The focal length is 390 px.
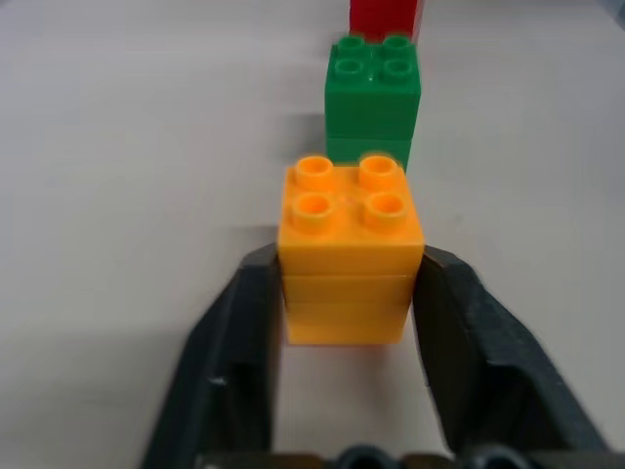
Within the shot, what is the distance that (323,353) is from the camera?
96 mm

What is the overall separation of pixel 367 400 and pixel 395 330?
1.8cm

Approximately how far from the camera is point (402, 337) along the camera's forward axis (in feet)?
0.33

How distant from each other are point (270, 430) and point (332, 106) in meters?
0.10

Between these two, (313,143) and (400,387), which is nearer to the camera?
(400,387)

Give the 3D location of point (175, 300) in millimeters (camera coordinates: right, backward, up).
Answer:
(-39, -110, -18)

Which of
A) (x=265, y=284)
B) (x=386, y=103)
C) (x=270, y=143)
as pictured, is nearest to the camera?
(x=265, y=284)

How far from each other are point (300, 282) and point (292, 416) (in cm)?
3.1

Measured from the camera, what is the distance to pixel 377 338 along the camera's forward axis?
9.8cm

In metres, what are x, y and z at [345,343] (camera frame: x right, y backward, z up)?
(0.009, -0.098, -0.027)

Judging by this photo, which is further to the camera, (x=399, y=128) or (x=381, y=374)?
(x=399, y=128)

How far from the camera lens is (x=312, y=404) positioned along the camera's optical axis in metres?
0.09

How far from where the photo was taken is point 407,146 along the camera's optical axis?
0.13m

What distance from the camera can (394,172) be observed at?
9.6cm

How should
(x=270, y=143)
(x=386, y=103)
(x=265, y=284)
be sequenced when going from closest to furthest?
1. (x=265, y=284)
2. (x=386, y=103)
3. (x=270, y=143)

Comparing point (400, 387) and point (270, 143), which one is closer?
point (400, 387)

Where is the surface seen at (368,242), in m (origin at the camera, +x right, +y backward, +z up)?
(0.013, -0.085, -0.001)

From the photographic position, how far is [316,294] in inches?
3.79

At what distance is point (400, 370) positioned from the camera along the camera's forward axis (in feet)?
0.30

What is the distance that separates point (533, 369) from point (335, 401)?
1.77 inches

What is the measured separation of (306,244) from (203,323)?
27 millimetres

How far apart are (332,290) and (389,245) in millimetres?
20

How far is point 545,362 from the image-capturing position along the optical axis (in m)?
0.06
